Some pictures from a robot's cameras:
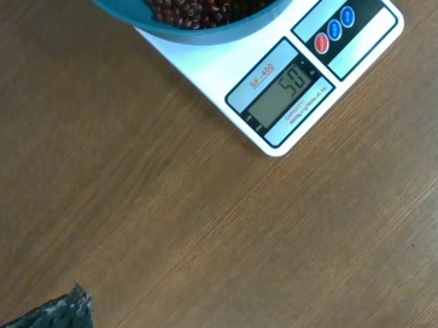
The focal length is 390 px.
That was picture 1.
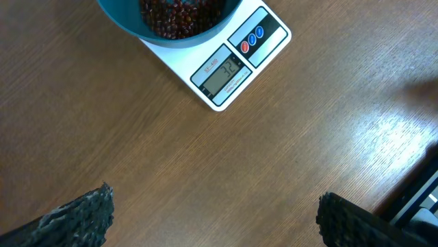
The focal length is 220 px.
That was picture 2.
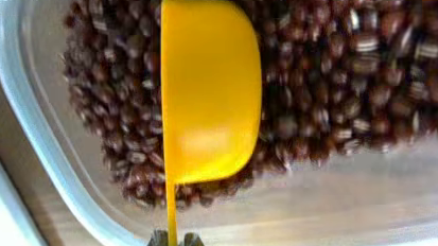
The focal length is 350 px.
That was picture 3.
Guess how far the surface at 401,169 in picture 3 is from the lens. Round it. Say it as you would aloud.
Fourteen centimetres
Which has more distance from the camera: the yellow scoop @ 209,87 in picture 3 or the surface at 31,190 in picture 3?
The surface at 31,190 in picture 3
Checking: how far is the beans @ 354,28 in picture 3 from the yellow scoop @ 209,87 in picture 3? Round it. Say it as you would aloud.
Four centimetres
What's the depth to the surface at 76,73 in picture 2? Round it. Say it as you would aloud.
Thirty-two centimetres
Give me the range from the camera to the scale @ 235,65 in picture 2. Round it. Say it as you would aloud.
Thirty centimetres
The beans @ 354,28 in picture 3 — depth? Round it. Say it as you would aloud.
Nine centimetres
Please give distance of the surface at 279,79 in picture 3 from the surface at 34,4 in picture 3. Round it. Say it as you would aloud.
Nine centimetres
